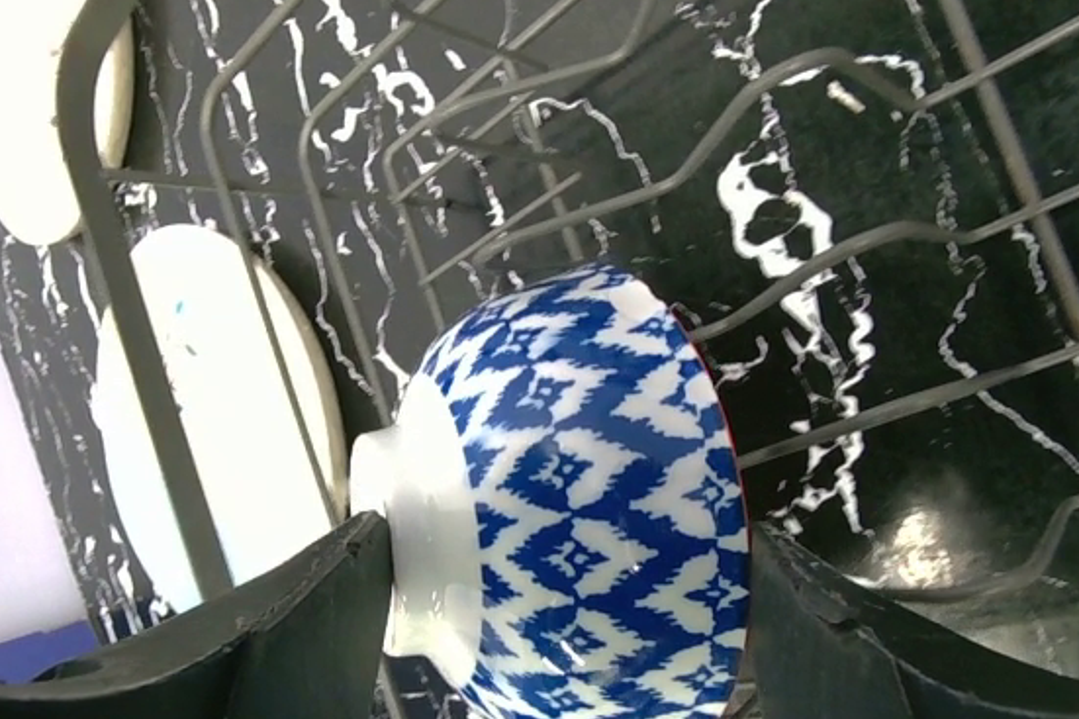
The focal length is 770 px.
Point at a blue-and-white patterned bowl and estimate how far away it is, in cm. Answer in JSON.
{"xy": [555, 482], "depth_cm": 13.0}
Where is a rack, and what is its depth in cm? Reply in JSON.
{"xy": [494, 95], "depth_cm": 25.9}
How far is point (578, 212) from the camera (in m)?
0.247
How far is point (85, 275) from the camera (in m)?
0.451
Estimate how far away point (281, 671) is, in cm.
7.6
